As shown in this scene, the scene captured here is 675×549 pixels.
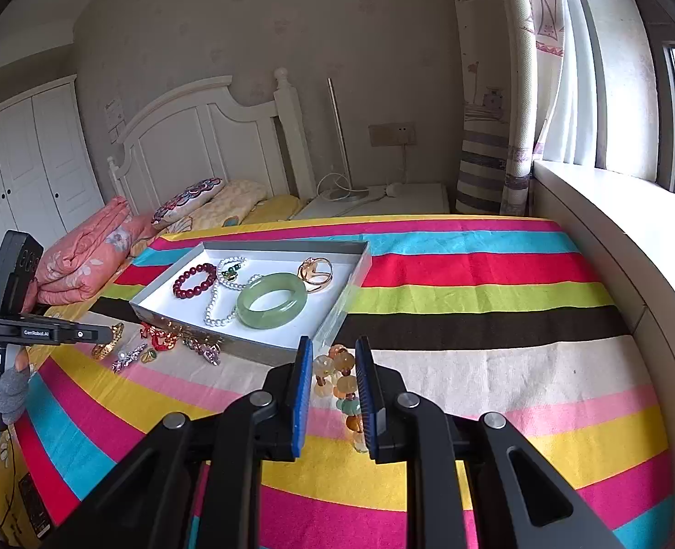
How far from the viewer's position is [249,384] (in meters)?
0.218

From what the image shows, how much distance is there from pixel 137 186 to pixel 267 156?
1.084m

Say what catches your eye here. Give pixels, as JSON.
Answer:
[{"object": "multicoloured bead bracelet", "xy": [341, 386]}]

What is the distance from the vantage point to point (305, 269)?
31.5 centimetres

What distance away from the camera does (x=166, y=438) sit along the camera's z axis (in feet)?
0.179

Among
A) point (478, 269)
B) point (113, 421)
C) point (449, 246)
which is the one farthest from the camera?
point (449, 246)

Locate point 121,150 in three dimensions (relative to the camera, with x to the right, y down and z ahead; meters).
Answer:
(-1.485, -0.864, 1.384)

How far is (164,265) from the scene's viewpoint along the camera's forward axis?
0.475 metres

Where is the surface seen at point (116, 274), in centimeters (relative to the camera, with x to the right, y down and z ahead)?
(-98.9, -0.2, 97.9)

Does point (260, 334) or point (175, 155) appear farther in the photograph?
point (175, 155)

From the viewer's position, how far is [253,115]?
102.3 centimetres

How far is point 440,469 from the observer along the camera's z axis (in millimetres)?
50

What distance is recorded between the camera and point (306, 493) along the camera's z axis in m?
0.136

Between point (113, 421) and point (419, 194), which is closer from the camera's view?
point (113, 421)

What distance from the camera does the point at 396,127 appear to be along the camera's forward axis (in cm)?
94.9

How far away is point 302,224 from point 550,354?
1.393ft

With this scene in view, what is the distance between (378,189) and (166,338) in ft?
3.057

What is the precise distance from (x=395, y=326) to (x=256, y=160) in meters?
1.133
